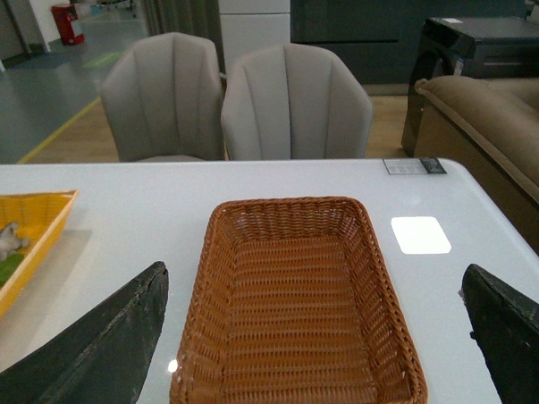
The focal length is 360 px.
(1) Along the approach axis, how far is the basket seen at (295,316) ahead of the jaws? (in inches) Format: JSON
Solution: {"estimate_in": 9.8}
